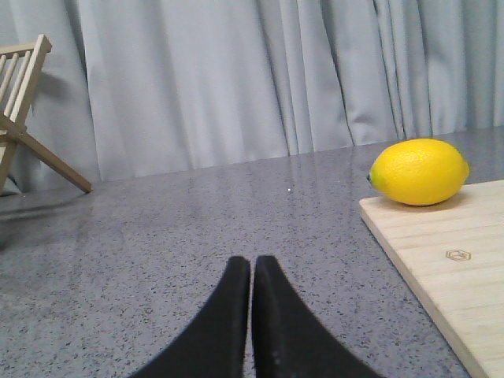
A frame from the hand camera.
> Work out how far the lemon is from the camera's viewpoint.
Roughly 35.2 cm
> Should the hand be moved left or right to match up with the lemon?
Right
